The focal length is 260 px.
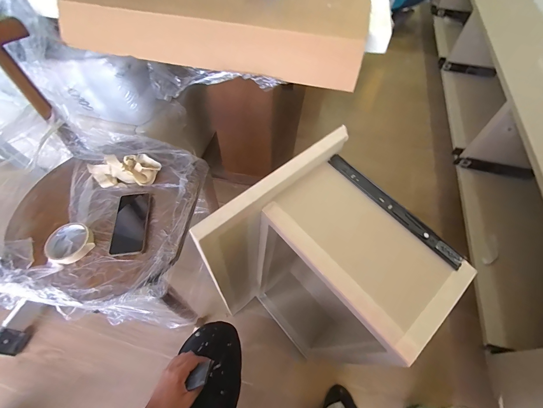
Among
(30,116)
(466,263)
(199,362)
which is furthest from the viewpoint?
(30,116)

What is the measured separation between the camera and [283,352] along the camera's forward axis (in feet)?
2.831

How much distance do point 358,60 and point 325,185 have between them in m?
0.239

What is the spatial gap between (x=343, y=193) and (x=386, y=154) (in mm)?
1035

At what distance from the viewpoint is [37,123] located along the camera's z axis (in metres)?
0.647

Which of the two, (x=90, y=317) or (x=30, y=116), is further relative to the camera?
(x=90, y=317)

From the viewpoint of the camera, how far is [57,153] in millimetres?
701

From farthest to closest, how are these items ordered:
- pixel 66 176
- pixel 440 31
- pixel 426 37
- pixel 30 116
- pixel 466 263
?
1. pixel 426 37
2. pixel 440 31
3. pixel 66 176
4. pixel 30 116
5. pixel 466 263

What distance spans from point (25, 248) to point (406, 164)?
1410mm

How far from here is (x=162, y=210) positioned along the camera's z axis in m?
0.647

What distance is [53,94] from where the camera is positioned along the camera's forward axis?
69.4 centimetres

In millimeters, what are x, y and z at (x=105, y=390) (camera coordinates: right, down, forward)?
(-539, 604, 852)

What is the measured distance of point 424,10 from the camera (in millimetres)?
2031

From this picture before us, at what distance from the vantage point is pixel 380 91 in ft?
5.325

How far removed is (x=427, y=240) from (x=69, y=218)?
30.11 inches

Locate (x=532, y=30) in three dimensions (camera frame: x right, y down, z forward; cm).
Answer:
(98.7, -65.4, 99.5)

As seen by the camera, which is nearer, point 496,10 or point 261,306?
point 261,306

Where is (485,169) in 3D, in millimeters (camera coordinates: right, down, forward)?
(786, -128, 967)

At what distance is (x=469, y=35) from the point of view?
4.122ft

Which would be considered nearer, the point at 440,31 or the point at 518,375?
the point at 518,375

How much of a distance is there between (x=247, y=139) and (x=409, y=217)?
0.829 metres

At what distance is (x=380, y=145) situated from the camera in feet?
4.471

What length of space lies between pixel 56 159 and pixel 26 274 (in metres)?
0.312
